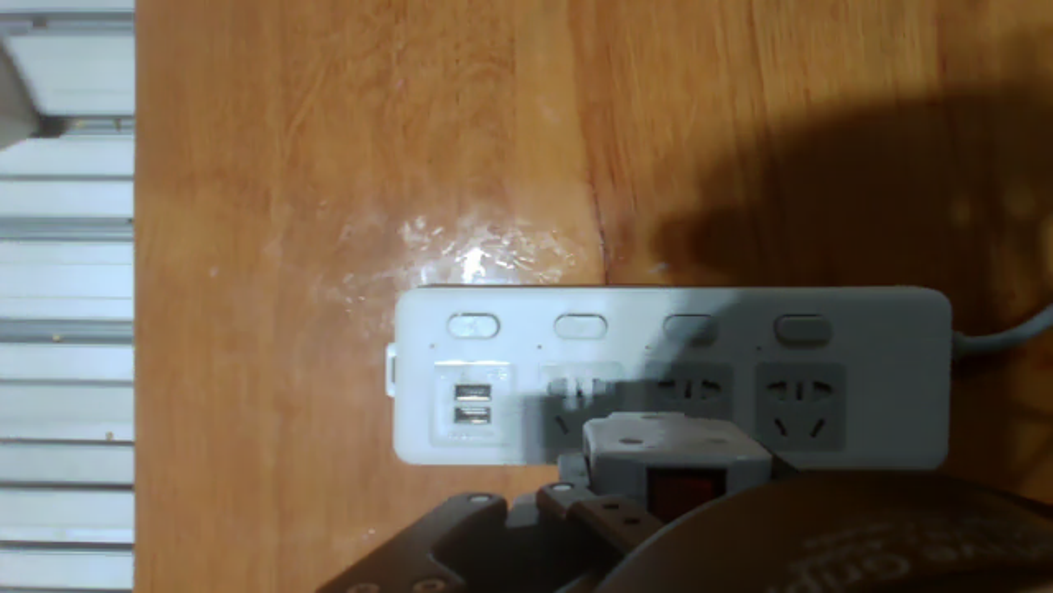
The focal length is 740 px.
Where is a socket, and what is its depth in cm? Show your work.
Position in the image: (802, 387)
Edges: (756, 406), (844, 406)
Span in the image = 844 - 756 = 88 px
Physical span ≈ 3.4 cm
Distance from the camera = focal length × physical span / span in the image = 740 × 3.4 / 88 = 28.6 cm
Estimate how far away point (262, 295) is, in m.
0.324
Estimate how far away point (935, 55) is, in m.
0.314
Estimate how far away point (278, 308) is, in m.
0.323
